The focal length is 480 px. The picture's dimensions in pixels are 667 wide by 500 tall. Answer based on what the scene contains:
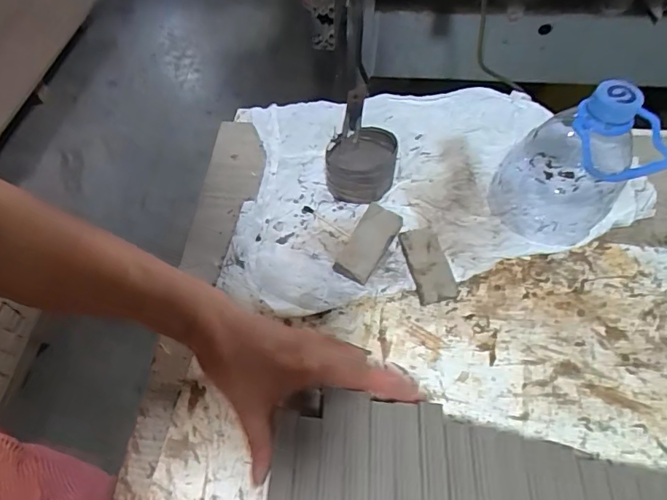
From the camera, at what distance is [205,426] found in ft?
1.173

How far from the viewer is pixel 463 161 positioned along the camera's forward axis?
49.2 centimetres

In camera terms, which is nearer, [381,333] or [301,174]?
[381,333]

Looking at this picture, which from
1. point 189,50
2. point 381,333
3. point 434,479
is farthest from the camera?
point 189,50

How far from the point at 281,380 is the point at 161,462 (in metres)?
0.120

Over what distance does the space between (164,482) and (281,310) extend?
157 millimetres

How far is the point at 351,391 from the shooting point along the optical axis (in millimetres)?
319

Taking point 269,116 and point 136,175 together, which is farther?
point 136,175

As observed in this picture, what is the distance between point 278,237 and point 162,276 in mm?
141

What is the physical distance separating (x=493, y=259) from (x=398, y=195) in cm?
10.2

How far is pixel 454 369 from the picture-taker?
386 mm

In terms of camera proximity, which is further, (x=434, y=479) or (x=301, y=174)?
(x=301, y=174)

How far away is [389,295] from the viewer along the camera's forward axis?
41.8cm

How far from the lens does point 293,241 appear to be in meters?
0.450

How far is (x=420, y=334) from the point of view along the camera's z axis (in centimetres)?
40.1

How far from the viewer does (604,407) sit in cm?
37.1

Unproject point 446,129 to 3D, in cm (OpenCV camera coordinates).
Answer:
(11.5, -12.4, 50.4)

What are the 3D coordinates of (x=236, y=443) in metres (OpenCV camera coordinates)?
(-0.073, 0.144, 0.351)

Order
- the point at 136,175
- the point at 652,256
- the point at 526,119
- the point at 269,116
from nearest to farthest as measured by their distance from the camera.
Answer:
the point at 652,256 < the point at 526,119 < the point at 269,116 < the point at 136,175

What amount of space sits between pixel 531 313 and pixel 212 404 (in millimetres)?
271

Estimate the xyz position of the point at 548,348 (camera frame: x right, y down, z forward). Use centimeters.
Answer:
(16.9, 7.8, 39.6)

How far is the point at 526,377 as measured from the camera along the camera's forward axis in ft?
1.255

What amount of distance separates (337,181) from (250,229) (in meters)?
0.096
